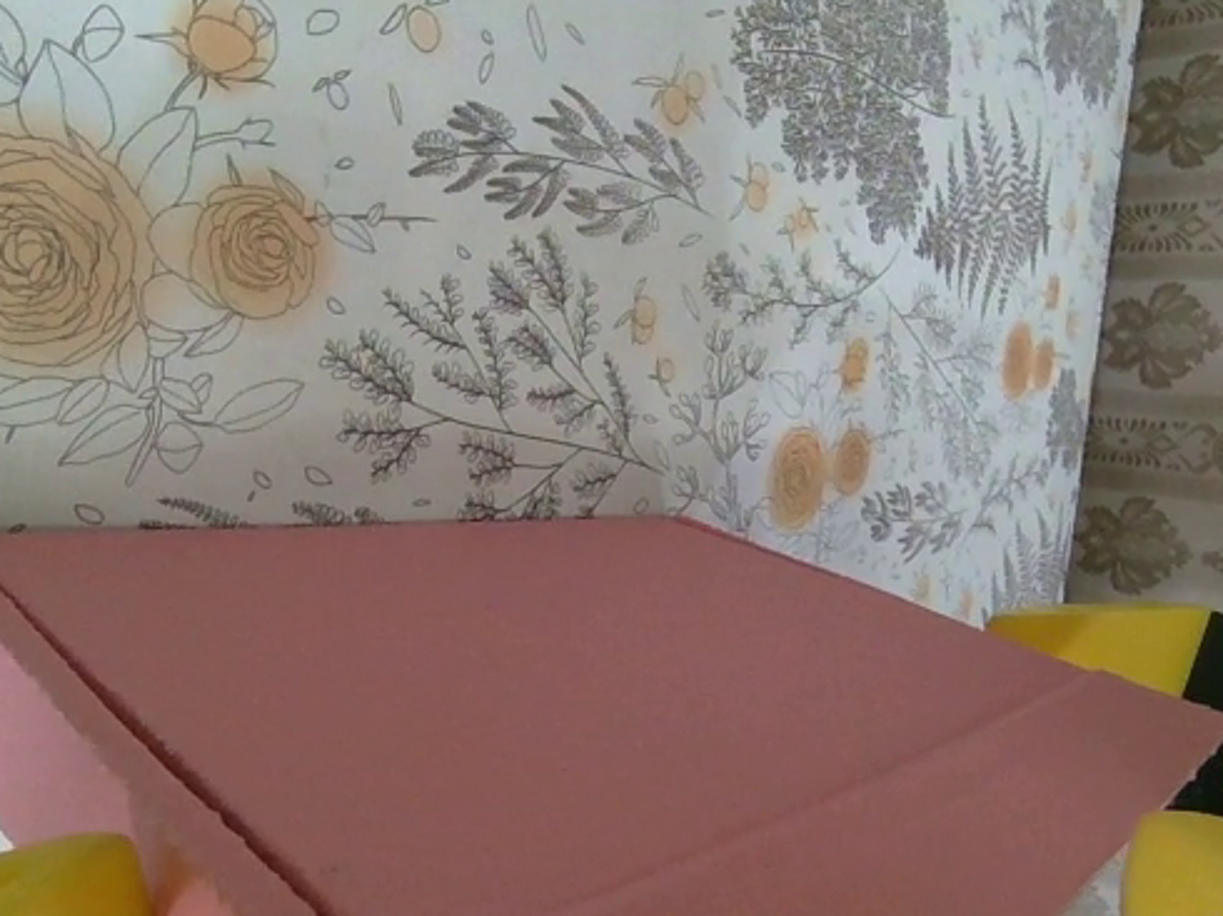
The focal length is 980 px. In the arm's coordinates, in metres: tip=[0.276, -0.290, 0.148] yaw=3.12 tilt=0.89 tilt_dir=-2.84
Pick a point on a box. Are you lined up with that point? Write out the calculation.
Box: pixel (552, 762)
Where the gripper would land if lowered straight down: (475, 799)
Offset right in the picture: about 0.018 m
Offset up in the picture: about -0.004 m
Picture right, in the arm's axes = (cos(yaw), sin(yaw)) = (cos(3.12), sin(3.12)) = (-1.000, 0.022)
Picture up, in the arm's axes = (-sin(yaw), cos(yaw)) = (-0.022, -1.000)
Move = offset right * picture right + offset up * picture up = 0.018 * (-1.000, 0.022) + (-0.004) * (-0.022, -1.000) = (-0.018, 0.004) m
Target = tip + move = (0.276, -0.290) + (-0.018, 0.004) = (0.258, -0.286) m
Distance to move = sqrt((-0.018)^2 + 0.004^2) = 0.018 m
Lined up (within 0.02 m)? 0.018 < 0.02, so yes
